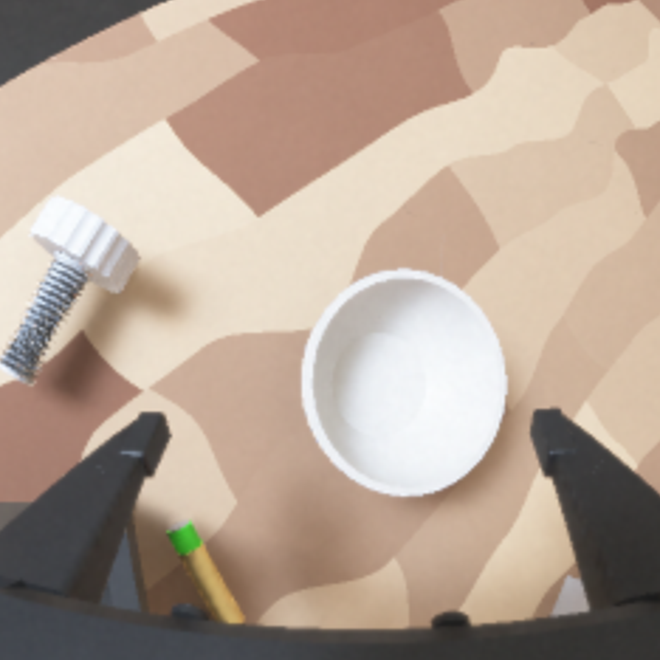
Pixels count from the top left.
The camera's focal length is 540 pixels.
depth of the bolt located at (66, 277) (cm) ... 16.5
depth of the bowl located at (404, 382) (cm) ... 22.4
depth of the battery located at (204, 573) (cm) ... 18.2
